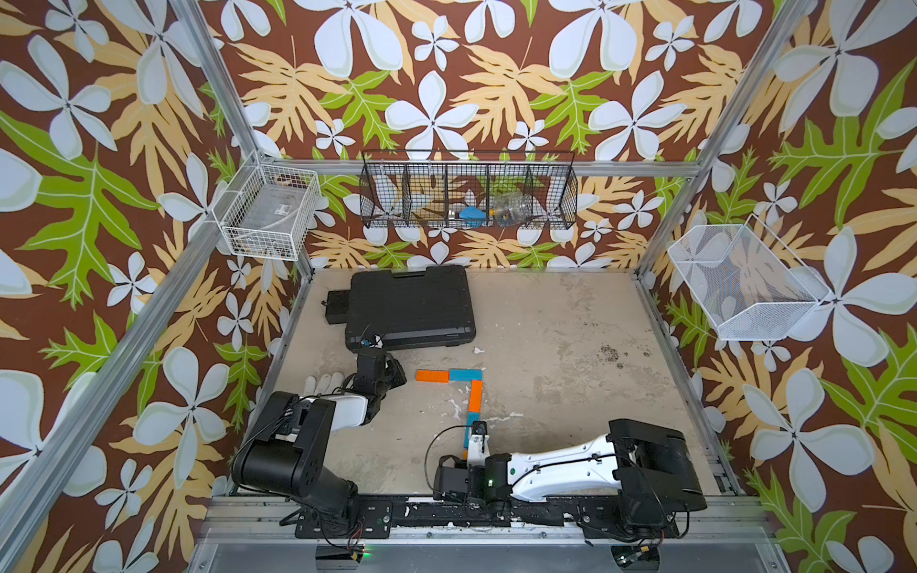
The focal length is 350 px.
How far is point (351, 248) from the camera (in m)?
1.20
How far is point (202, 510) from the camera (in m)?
0.76
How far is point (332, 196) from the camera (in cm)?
103.8
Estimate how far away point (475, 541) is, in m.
0.74
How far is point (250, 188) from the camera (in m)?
0.88
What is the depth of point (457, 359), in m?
1.01
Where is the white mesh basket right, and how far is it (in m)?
(749, 288), 0.809 m
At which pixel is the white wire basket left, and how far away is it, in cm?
(263, 211), 86.5 cm
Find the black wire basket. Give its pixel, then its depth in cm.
(426, 189), 98.3 cm
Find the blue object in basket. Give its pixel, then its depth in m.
(474, 217), 0.946 m
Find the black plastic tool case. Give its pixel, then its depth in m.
(381, 311), 1.023 m
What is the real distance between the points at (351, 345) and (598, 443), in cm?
70.3
